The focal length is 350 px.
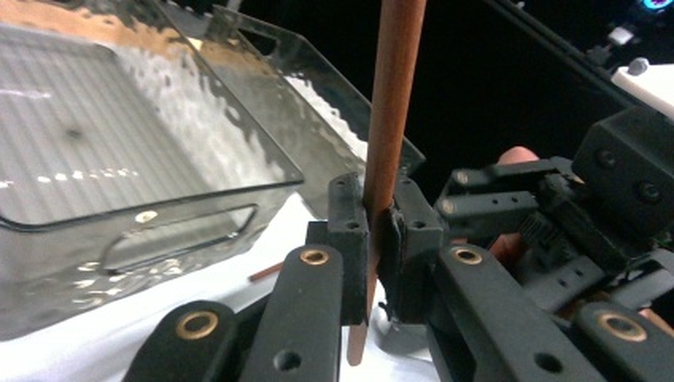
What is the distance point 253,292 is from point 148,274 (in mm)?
74

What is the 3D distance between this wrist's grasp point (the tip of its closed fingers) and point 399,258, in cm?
3.8

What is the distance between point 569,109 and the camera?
926 mm

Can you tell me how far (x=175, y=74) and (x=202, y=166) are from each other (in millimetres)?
81

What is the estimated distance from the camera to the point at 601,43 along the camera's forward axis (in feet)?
2.969

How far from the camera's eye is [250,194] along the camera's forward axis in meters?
0.190

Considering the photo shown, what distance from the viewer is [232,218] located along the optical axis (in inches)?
8.01

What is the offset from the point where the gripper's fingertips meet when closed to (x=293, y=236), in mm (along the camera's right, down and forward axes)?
(-48, 31, 189)

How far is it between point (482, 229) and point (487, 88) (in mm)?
978

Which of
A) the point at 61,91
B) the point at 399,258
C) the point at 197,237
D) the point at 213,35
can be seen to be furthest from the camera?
the point at 213,35

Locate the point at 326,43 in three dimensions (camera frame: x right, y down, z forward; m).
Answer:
(-0.040, -0.559, 1.304)

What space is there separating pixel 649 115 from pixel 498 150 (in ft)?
3.133

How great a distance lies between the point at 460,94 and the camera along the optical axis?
1056 mm

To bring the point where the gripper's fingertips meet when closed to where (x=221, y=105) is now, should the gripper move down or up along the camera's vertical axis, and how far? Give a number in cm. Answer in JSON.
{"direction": "up", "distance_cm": 7.3}

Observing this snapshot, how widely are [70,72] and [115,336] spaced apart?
0.231 meters

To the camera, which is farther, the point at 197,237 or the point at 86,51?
the point at 86,51

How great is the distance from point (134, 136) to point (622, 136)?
1.008ft

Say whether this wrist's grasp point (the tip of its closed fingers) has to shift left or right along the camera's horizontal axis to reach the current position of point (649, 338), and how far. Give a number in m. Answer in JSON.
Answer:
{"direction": "right", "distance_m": 0.034}

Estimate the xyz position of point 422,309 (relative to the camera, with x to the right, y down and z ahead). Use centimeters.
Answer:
(2.0, 2.7, 8.1)

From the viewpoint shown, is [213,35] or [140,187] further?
[213,35]

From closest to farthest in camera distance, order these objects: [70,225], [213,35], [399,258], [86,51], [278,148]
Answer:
[399,258] < [70,225] < [278,148] < [86,51] < [213,35]

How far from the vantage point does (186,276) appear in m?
0.215

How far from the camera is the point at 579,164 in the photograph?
163mm

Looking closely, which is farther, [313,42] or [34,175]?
[313,42]

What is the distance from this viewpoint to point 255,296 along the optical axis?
0.235 metres

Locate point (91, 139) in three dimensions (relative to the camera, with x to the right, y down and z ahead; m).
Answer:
(-0.176, -0.037, 0.245)

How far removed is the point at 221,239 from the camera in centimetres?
21.1
